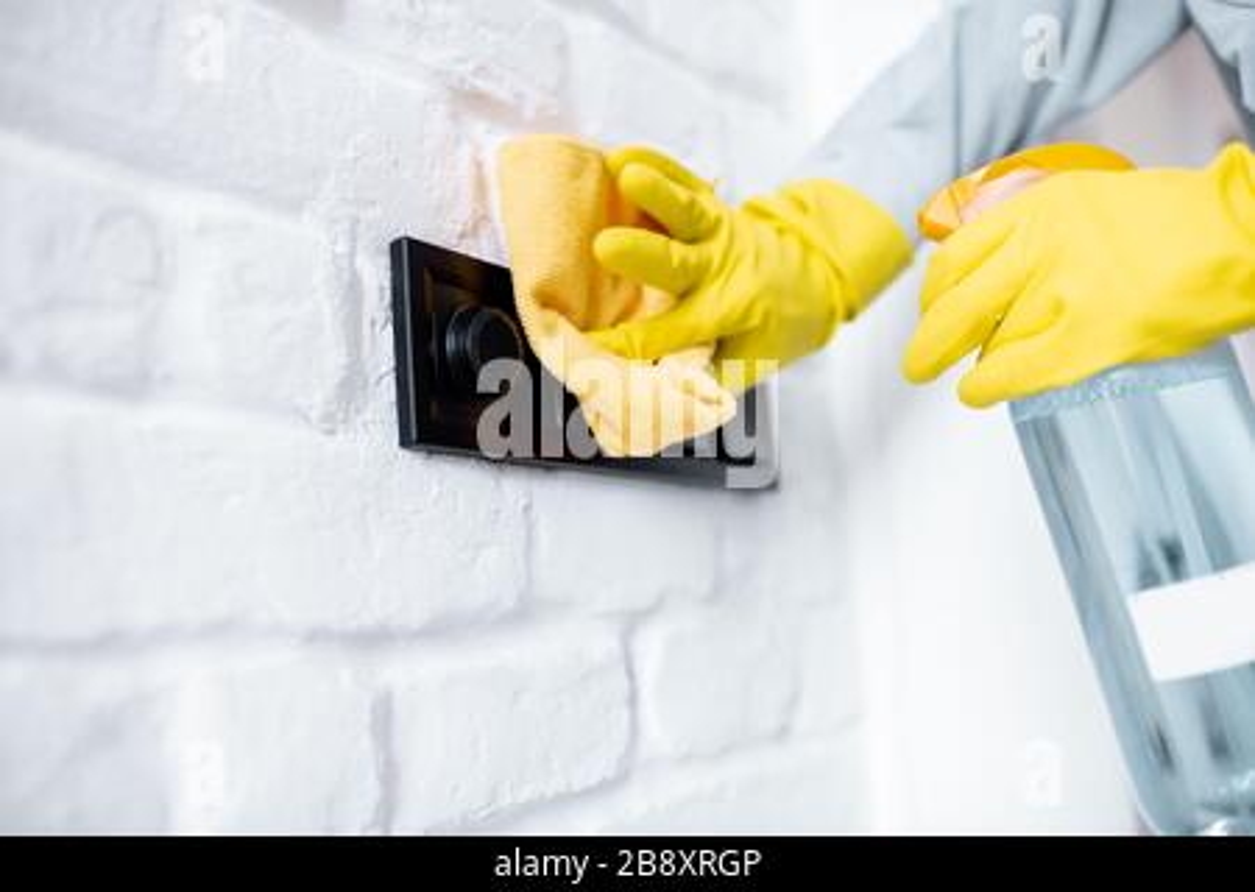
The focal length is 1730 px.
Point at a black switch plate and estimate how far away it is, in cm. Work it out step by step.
Location: (492, 330)
Opposite edges: (394, 321), (768, 486)
Size in the image = √((768 - 394)² + (486 - 321)²) = 409 px
Physical size ≈ 18.6 cm
Depth = focal length · physical size / size in the image = 1730 · 18.6 / 409 = 78.7 cm
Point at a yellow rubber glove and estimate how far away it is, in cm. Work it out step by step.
Location: (746, 266)
Opposite edges: (598, 260), (896, 271)
Size in the image = √((896 - 598)² + (271 - 260)²) = 298 px
Physical size ≈ 14.7 cm
Depth = focal length · physical size / size in the image = 1730 · 14.7 / 298 = 85.3 cm
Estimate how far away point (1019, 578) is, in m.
1.01
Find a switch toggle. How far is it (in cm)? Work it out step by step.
Location: (478, 344)
Opposite edges: (450, 374), (506, 316)
Size in the image = √((506 - 450)² + (374 - 316)²) = 81 px
Physical size ≈ 3.7 cm
Depth = focal length · physical size / size in the image = 1730 · 3.7 / 81 = 79.0 cm
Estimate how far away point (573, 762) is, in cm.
82.6
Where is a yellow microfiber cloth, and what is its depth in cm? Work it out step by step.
Location: (595, 299)
Opposite edges: (514, 140), (665, 447)
Size in the image = √((665 - 514)² + (447 - 140)²) = 342 px
Physical size ≈ 15.5 cm
Depth = focal length · physical size / size in the image = 1730 · 15.5 / 342 = 78.4 cm
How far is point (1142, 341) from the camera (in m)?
0.76
